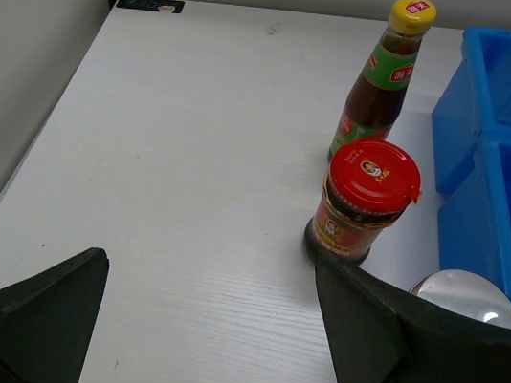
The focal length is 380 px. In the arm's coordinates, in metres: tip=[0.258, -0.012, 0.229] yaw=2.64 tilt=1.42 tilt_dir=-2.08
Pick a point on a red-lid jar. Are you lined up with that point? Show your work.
Red-lid jar: pixel (373, 179)
Spot straight below the gripper: (213, 359)
Gap right in the picture ≈ 0.115 m
Gap up in the picture ≈ 0.100 m
Picture right, in the arm's axes = (cos(yaw), sin(yaw)) = (cos(2.64), sin(2.64)) = (-0.877, 0.481)
Picture up, in the arm's axes = (-sin(yaw), cos(yaw)) = (-0.481, -0.877)
Move = gap right * picture right + gap up * picture up = 0.115 * (-0.877, 0.481) + 0.100 * (-0.481, -0.877) = (-0.149, -0.032) m
Goal = tip + move = (0.258, -0.012) + (-0.149, -0.032) = (0.109, -0.044) m
Length of the move = sqrt((-0.149)^2 + (-0.032)^2) = 0.152 m
Lined up (within 0.02 m)? 0.152 >= 0.02, so no
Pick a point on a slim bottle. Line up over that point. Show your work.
Slim bottle: pixel (375, 99)
Spot straight below the gripper: (213, 359)
Gap right in the picture ≈ 0.146 m
Gap up in the picture ≈ 0.206 m
Picture right, in the arm's axes = (cos(yaw), sin(yaw)) = (cos(2.64), sin(2.64)) = (-0.877, 0.481)
Picture up, in the arm's axes = (-sin(yaw), cos(yaw)) = (-0.481, -0.877)
Move = gap right * picture right + gap up * picture up = 0.146 * (-0.877, 0.481) + 0.206 * (-0.481, -0.877) = (-0.227, -0.110) m
Goal = tip + move = (0.258, -0.012) + (-0.227, -0.110) = (0.031, -0.122) m
Length of the move = sqrt((-0.227)^2 + (-0.110)^2) = 0.252 m
Already lined up (within 0.02 m)? 0.252 >= 0.02, so no
